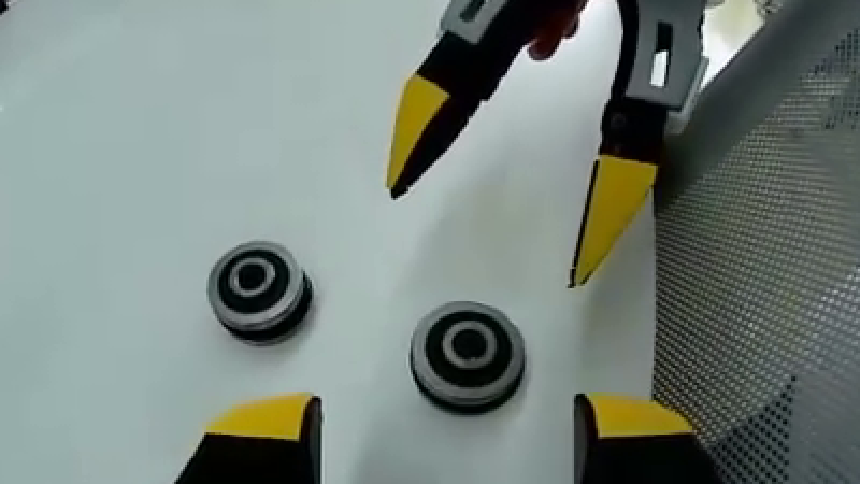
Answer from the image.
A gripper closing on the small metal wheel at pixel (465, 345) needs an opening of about 0.040 metres.
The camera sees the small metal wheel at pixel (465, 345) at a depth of 0.159 metres.
